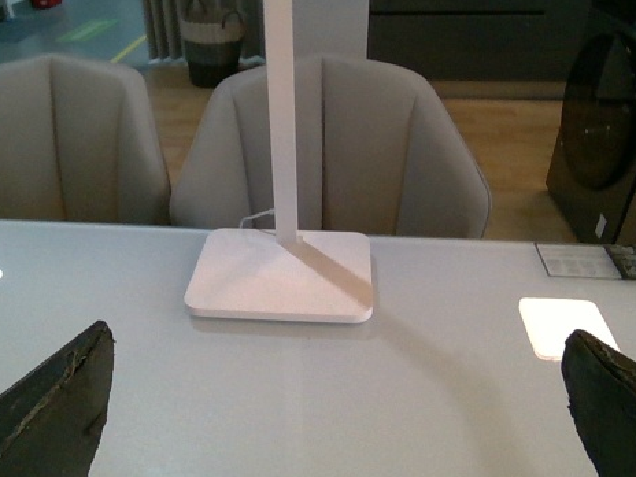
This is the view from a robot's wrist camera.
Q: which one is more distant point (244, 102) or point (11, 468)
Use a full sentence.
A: From the camera's viewpoint, the farther of point (244, 102) and point (11, 468) is point (244, 102).
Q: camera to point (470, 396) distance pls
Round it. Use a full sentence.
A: From the viewpoint of this photo, point (470, 396) is 57cm away.
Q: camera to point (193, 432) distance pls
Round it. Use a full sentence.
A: Judging by eye, point (193, 432) is 53cm from the camera.
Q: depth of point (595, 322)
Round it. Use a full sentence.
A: In this image, the depth of point (595, 322) is roughly 66cm.
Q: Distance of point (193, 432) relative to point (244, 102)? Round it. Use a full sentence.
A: A string stretched from point (244, 102) to point (193, 432) would measure 54cm.
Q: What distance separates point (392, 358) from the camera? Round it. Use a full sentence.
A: The distance between the lens and point (392, 358) is 61cm.
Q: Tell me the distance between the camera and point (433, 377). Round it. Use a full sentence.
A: From the lens, point (433, 377) is about 59cm away.
